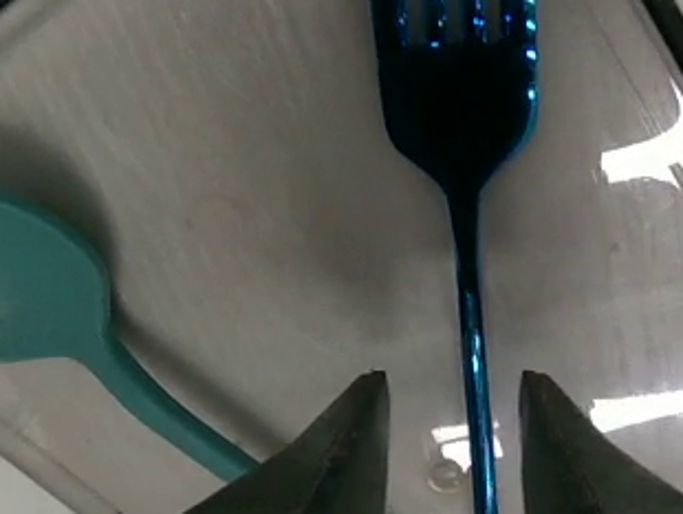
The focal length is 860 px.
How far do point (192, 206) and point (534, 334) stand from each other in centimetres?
6.5

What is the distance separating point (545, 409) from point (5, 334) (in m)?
0.094

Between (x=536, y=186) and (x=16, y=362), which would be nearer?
(x=536, y=186)

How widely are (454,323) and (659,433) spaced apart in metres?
0.049

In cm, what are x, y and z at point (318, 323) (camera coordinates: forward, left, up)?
(16.0, 0.4, -1.2)

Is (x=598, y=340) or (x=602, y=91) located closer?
(x=602, y=91)

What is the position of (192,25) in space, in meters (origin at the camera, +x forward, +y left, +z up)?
(0.134, 0.022, 0.034)

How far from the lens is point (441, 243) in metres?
0.148

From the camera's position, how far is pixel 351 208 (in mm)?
147

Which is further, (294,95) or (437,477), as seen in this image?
(437,477)

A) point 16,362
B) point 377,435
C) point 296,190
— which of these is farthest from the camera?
point 16,362

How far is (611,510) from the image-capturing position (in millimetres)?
84

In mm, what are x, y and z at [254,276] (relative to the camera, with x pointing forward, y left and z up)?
(157, 15, -4)

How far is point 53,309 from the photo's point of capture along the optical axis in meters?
0.152

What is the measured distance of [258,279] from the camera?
15.7 centimetres

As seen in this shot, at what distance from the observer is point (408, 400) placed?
0.549ft

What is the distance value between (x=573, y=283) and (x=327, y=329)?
0.151 feet

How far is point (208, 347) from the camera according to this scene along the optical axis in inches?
6.57

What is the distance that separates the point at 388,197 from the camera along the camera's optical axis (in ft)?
0.475

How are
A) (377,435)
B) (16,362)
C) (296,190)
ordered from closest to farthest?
1. (377,435)
2. (296,190)
3. (16,362)

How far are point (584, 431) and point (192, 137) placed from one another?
0.077m

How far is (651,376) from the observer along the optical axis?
6.20 inches
